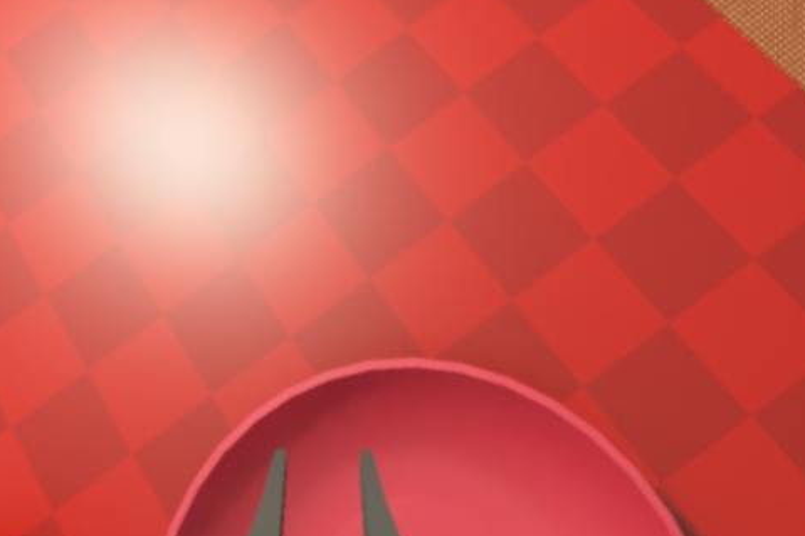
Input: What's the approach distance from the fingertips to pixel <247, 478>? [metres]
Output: Close to 0.068 m.
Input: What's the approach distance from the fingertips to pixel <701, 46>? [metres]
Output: Close to 0.166 m.
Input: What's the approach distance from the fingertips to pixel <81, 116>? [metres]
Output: Close to 0.196 m.
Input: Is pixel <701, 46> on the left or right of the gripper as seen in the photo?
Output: I'm going with right.
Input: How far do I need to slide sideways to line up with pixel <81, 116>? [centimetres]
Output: From here, 12.1 cm to the left.
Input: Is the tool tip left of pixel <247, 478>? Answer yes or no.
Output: no
